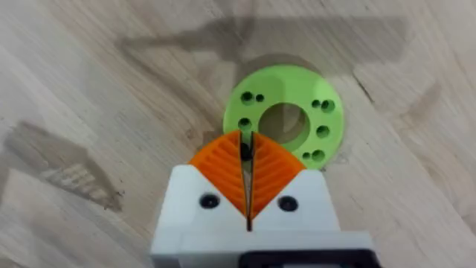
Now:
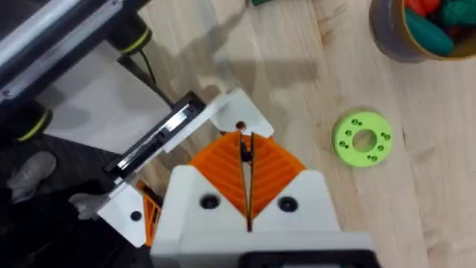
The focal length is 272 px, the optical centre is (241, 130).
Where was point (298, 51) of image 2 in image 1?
[77, 16]
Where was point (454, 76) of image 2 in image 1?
out of view
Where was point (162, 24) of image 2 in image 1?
out of view
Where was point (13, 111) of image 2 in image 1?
moved
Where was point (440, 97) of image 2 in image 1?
out of view
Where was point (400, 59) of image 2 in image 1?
out of view
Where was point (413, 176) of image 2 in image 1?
[415, 150]
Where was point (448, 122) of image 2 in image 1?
[445, 23]
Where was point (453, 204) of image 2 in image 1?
out of view
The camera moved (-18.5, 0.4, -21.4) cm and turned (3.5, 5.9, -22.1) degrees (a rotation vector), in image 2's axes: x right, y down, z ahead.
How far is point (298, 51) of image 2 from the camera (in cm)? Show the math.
In image 1: (77, 16)
Lens distortion: small
Corrected for the turn = (77, 16) rotated by (-3.5, -5.9, 22.1) degrees = (98, -31)
Disparity in x = 98 - 298 = -200 px
Pixels from centre = 98 - 241 = -143 px
Depth = (focal length · move right - pixels from centre · move ahead) / disparity = (272 · (-18.5) - (-143) · (-21.4)) / (-200) = (-5032 - 3060.2) / (-200) = -8092.2 / (-200) = 40.5 cm
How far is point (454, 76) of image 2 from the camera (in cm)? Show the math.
In image 1: out of view, so can't triangulate
Estimated depth ≈ 41.6 cm
